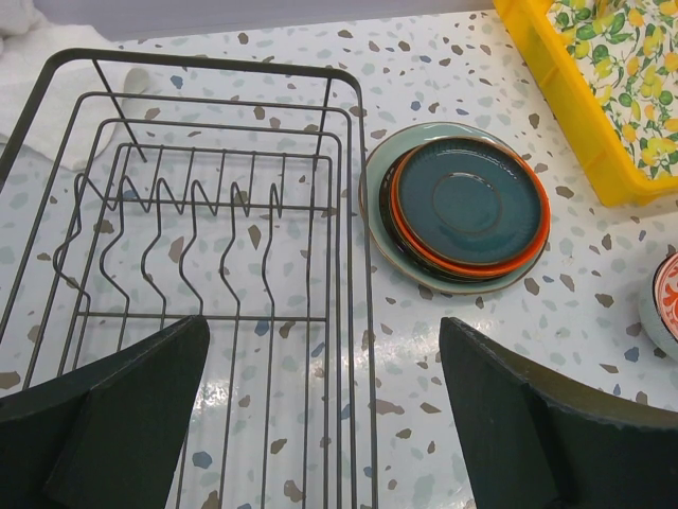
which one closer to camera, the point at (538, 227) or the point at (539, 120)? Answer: The point at (538, 227) is nearer the lens.
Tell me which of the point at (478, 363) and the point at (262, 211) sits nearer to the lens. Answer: The point at (478, 363) is the nearer one.
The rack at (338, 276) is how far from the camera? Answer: 39.5 centimeters from the camera.
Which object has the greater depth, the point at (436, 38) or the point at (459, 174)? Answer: That's the point at (436, 38).
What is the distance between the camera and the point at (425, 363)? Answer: The camera is 37.2 centimeters from the point at (425, 363).
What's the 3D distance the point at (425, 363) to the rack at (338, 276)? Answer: About 11.3 centimeters apart.
